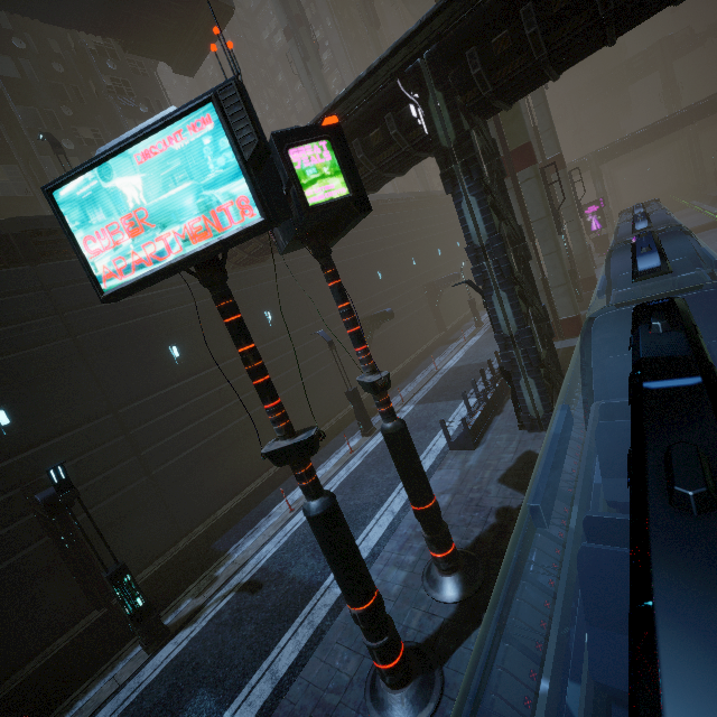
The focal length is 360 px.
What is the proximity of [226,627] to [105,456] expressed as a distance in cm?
806

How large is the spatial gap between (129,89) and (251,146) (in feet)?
108

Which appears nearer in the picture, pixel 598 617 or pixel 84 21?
pixel 598 617

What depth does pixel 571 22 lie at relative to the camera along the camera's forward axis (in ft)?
26.5

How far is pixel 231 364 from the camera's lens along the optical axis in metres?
17.9

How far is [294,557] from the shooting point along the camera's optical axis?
36.1ft

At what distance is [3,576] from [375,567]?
11.6 m

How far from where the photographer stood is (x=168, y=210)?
4.32 meters

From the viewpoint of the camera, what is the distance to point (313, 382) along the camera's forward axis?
2167cm

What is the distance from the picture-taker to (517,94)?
1041cm

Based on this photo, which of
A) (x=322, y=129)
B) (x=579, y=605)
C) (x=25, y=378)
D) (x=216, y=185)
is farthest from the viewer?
(x=25, y=378)

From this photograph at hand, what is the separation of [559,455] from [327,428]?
17900mm

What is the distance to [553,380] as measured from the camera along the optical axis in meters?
12.5

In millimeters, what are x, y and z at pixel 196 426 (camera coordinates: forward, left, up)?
(16125, 7281, -3049)

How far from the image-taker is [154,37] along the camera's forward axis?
896 inches

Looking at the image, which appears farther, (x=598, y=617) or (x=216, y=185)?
(x=216, y=185)

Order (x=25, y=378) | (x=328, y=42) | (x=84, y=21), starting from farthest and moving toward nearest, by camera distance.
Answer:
(x=328, y=42), (x=84, y=21), (x=25, y=378)

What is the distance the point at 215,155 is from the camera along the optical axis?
4.11 metres

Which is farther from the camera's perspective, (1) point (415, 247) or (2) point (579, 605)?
(1) point (415, 247)

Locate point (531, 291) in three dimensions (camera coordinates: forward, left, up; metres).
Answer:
(12.32, -5.95, 2.29)

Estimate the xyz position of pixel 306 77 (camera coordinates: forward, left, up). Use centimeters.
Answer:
(3362, 489, 2632)

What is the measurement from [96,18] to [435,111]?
75.5 feet

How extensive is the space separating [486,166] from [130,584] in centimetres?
1682
